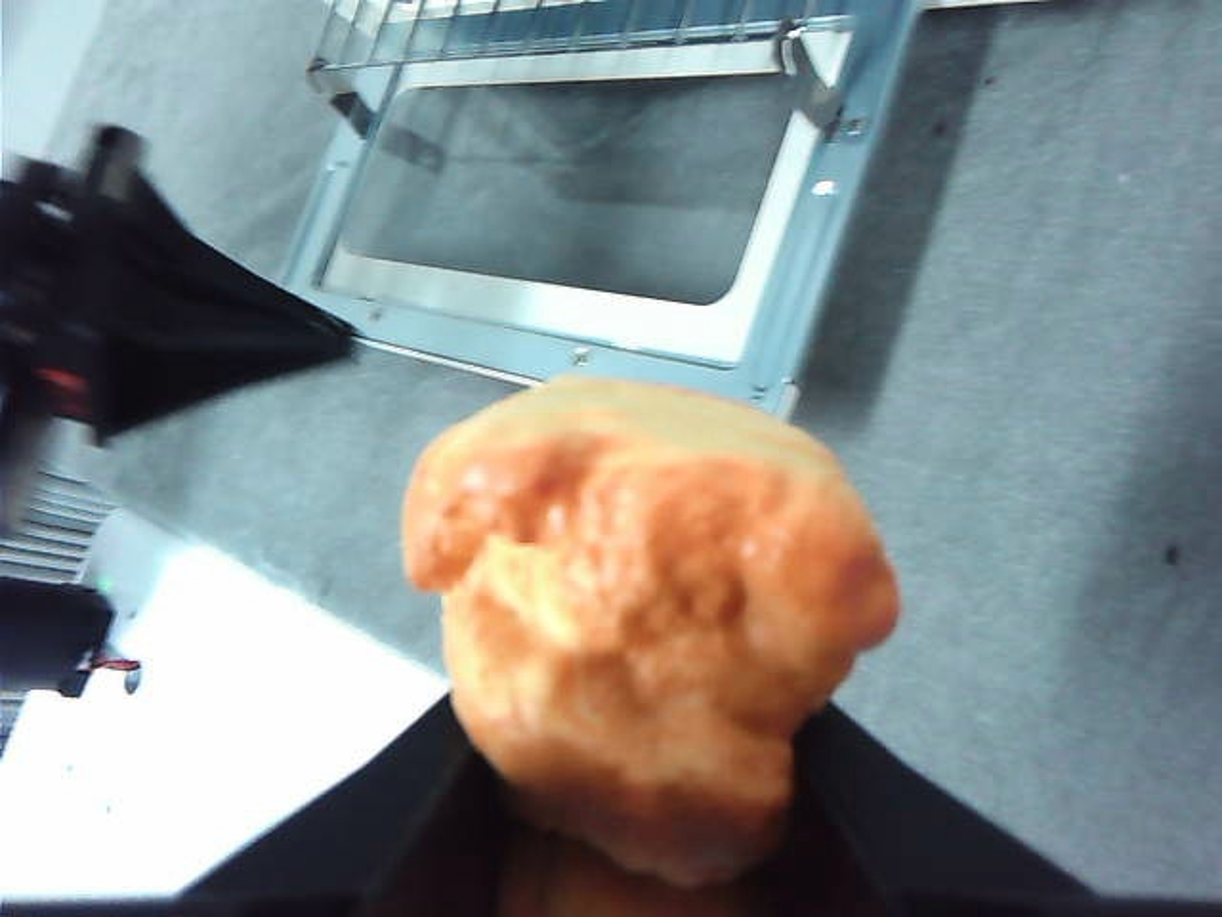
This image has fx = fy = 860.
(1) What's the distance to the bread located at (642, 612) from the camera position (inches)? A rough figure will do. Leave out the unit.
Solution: 3
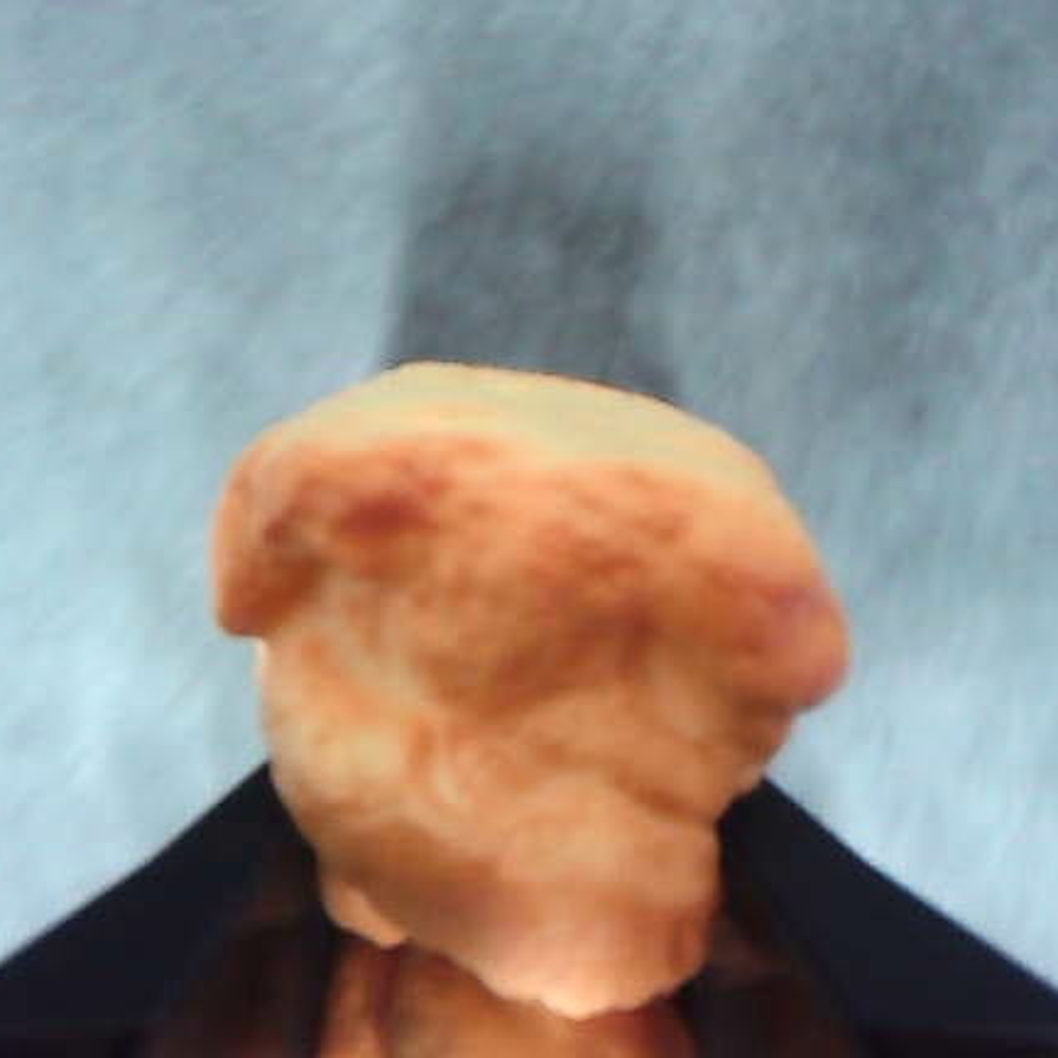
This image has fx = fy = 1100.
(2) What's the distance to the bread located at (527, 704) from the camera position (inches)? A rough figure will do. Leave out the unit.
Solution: 3
